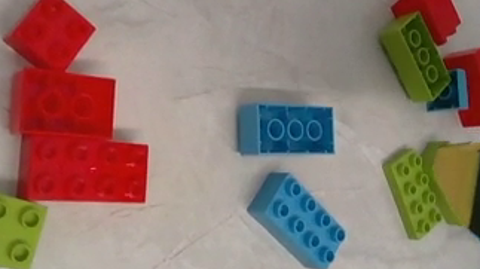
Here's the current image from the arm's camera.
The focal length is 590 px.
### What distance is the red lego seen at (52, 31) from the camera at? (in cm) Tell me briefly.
The red lego seen at (52, 31) has a depth from the camera of 29 centimetres.

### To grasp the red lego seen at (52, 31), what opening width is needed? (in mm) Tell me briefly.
Width-wise, the red lego seen at (52, 31) comes in at 31 millimetres.

